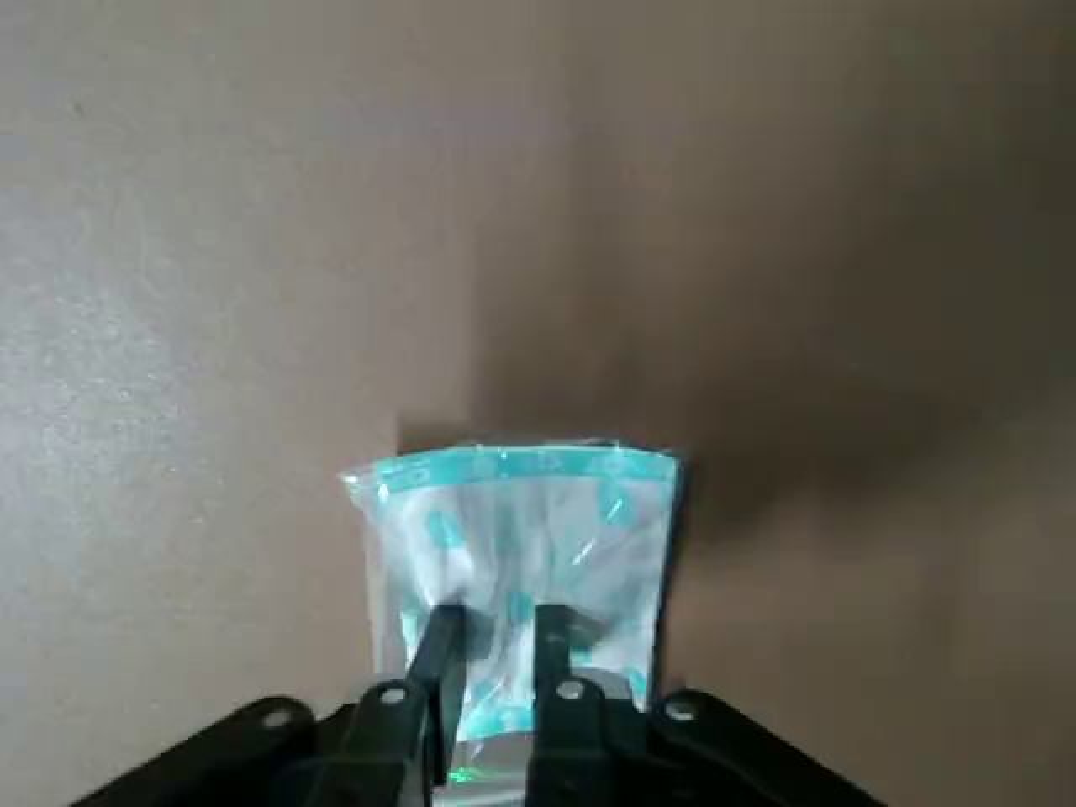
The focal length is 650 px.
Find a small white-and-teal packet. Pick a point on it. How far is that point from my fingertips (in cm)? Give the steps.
Where the fingertips would meet: at (504, 634), depth: about 15.6 cm
Small white-and-teal packet: at (498, 530), depth: about 13.4 cm
Forward = object depth - fingertip depth = 13.4 - 15.6 = -2.2 cm
Right of the fingertips: about 0.0 cm
Down from the fingertips: about -2.9 cm
Distance = sqrt(forward^2 + right^2 + down^2) = sqrt((-2.2)^2 + 0.0^2 + (-2.9)^2) = 3.6 cm
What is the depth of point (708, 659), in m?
0.168
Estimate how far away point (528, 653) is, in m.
0.145
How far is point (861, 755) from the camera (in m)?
0.188
